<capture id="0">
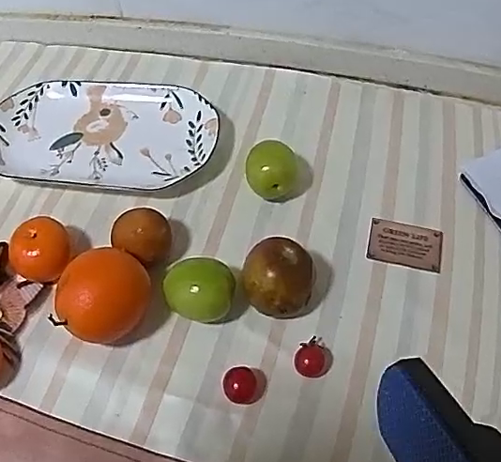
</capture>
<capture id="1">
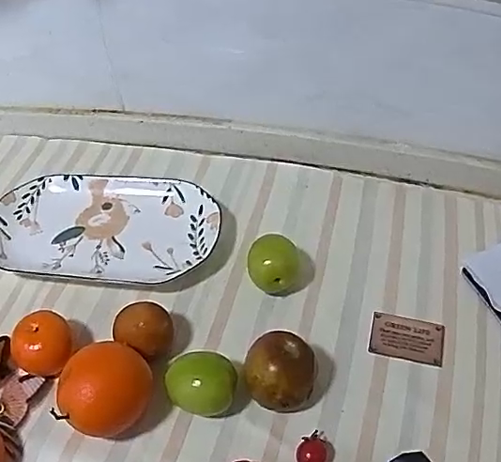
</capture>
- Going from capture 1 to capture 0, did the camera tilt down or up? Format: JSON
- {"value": "down"}
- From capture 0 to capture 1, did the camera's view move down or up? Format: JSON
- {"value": "up"}
